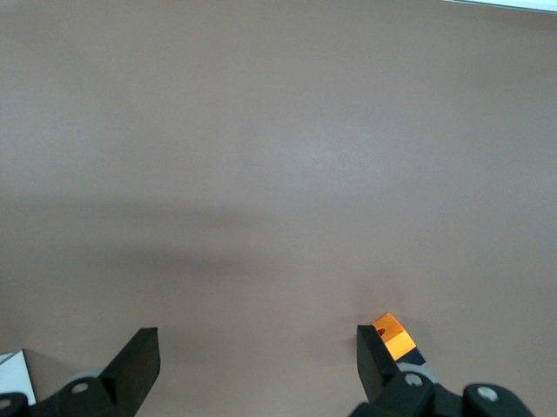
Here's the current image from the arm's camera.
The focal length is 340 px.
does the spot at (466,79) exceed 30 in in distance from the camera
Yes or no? No
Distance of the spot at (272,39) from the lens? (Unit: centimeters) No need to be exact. About 55 cm
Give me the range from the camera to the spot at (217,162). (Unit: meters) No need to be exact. About 0.57 m
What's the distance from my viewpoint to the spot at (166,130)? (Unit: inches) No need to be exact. About 22 in
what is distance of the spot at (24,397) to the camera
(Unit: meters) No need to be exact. About 0.10 m
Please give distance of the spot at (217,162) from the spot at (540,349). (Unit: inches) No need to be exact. About 26 in
